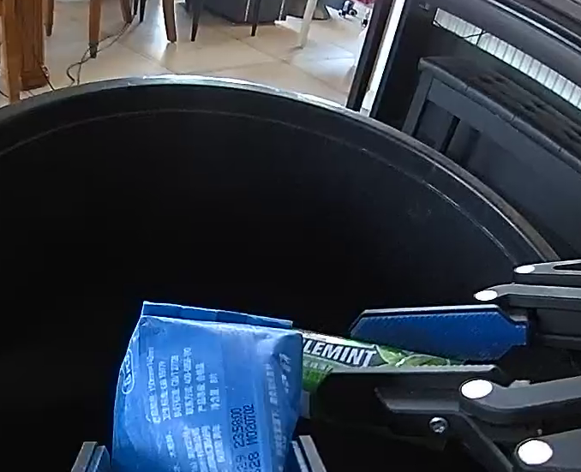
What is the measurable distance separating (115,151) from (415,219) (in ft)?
0.523

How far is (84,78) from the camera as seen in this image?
1.948 m

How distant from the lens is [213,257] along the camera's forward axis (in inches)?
11.51

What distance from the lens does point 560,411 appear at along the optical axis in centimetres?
10.9

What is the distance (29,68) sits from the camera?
5.750ft

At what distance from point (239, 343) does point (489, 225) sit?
0.588ft

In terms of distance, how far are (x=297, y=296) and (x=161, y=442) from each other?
0.677 feet

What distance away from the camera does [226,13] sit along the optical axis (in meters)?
2.816

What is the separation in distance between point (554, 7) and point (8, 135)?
1318mm

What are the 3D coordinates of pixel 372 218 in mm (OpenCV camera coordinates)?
(46, -11, 295)

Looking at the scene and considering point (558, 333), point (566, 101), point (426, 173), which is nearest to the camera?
point (558, 333)

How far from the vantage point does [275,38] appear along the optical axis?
2.850m

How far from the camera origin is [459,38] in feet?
5.053

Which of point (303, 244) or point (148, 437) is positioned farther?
point (303, 244)

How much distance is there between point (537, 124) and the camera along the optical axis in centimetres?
119.3

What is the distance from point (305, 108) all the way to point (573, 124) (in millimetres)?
1257

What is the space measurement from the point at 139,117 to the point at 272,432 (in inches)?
7.03

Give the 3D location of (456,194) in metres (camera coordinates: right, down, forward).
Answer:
(0.088, -0.024, 0.272)

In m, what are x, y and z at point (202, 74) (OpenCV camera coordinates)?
(-0.356, -0.711, 2.214)

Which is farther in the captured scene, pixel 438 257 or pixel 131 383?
pixel 438 257

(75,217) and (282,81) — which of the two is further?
(282,81)

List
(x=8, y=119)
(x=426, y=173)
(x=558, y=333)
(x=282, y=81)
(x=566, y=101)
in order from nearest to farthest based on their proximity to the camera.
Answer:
1. (x=558, y=333)
2. (x=8, y=119)
3. (x=426, y=173)
4. (x=566, y=101)
5. (x=282, y=81)

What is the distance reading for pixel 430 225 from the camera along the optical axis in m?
0.282
